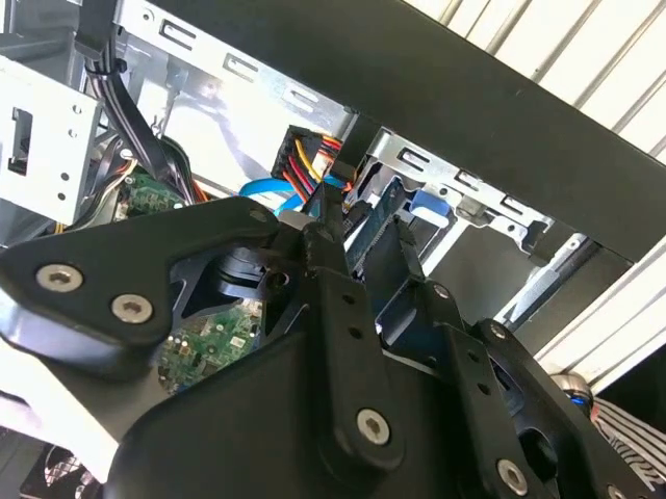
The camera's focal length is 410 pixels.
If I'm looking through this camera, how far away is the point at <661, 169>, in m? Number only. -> 0.149
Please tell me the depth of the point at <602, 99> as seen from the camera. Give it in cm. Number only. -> 30.7
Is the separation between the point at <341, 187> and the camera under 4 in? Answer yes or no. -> no
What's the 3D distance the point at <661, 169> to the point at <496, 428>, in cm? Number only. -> 13.1
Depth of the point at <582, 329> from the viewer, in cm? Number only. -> 41.8
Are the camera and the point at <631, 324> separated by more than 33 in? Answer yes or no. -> no
